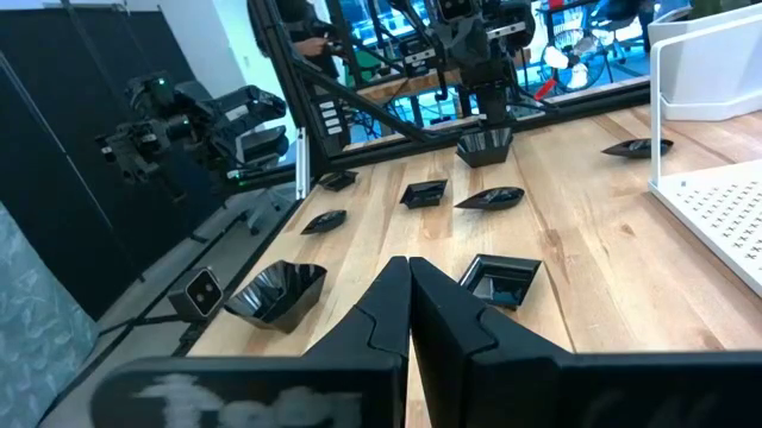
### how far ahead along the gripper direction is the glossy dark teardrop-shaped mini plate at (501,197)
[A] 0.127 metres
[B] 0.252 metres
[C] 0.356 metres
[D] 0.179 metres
[C] 0.356 metres

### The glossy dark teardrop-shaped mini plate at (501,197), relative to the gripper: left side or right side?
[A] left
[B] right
[B] right

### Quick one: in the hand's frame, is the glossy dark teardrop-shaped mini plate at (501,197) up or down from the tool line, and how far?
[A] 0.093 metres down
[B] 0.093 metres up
[A] 0.093 metres down

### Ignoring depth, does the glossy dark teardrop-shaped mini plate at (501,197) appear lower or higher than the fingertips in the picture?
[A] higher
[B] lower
[A] higher

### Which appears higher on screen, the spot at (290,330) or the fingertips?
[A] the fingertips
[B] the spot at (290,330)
[A] the fingertips

